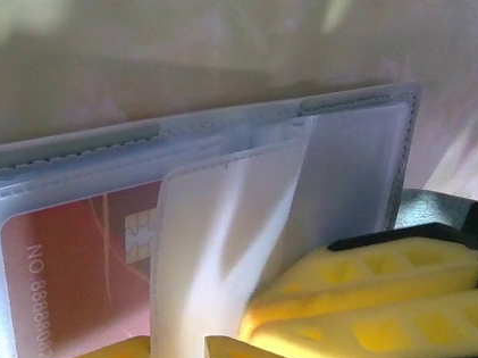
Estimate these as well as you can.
> The distance from the gripper fingertips to the red credit card is what? (in cm) A rough figure will do. Write numbers in words.
three centimetres
> Shift the hand to face the card holder seen at <358, 131>: how much over and up or down? (in cm) A rough figure will do. Write numbers in words.
five centimetres to the right, then three centimetres up
> Give me the range from the camera to the card holder seen at <358, 131>. (in cm) A rough figure will do. Write numbers in words.
thirteen centimetres
